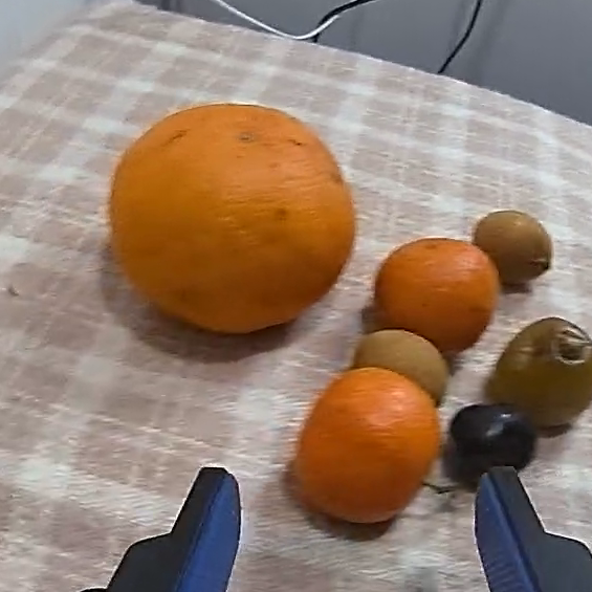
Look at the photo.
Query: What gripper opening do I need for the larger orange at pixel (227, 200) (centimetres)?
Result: Maybe 6.8 centimetres.
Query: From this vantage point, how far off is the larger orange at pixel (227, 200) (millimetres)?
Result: Depth: 159 millimetres.
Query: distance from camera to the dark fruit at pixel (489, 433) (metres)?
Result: It's about 0.168 metres away.
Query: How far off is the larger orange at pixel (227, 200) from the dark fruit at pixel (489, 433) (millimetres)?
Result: They're about 91 millimetres apart.
